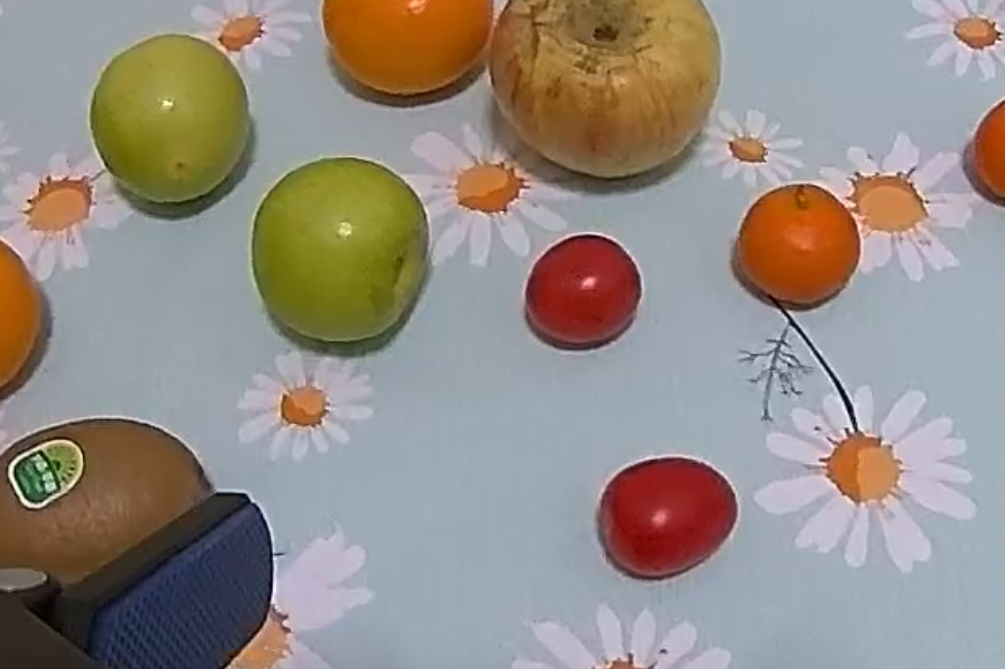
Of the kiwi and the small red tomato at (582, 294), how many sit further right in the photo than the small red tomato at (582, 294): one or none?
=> None
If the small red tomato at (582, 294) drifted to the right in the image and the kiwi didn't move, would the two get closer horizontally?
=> No
